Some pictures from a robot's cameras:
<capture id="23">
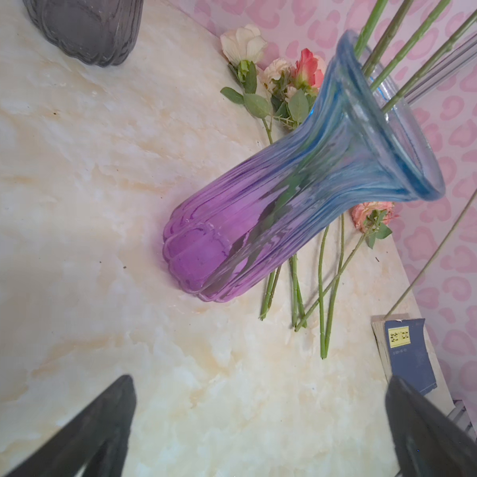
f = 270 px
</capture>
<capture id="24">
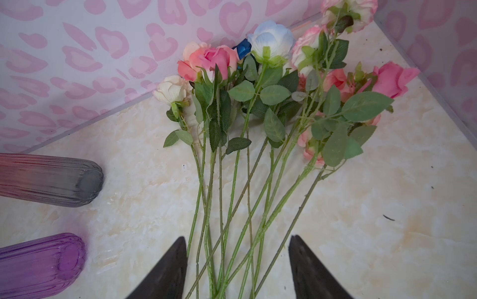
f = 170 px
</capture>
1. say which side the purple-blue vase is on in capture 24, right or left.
left
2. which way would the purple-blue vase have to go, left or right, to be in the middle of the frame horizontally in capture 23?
left
